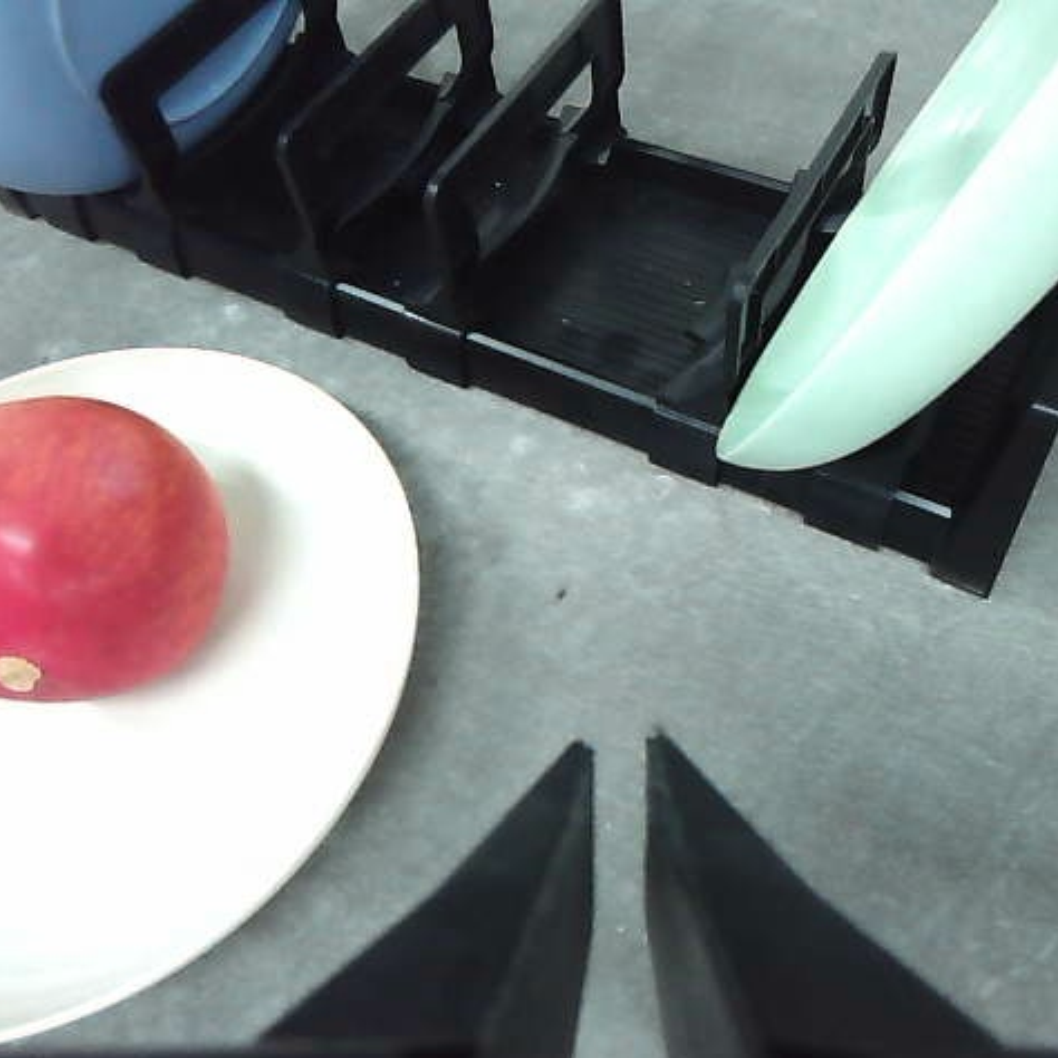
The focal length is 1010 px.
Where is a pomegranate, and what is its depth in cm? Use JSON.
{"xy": [59, 545], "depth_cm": 22.5}
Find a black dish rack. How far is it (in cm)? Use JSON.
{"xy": [565, 266], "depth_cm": 35.7}
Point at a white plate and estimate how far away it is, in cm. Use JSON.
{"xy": [74, 847], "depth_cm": 26.4}
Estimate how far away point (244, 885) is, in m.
0.243
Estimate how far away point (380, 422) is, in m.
0.334
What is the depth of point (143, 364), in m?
0.320
